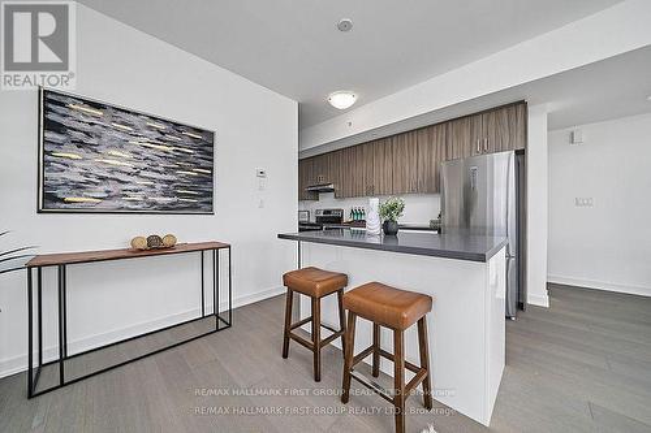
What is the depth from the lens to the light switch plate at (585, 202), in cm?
379.1
